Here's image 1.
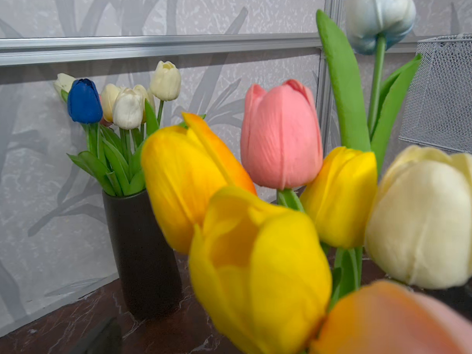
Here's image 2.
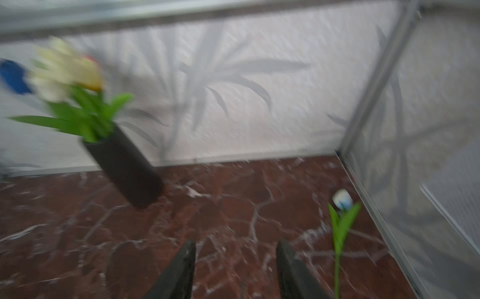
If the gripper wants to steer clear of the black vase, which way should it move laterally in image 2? Right.
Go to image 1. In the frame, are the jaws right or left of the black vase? Right.
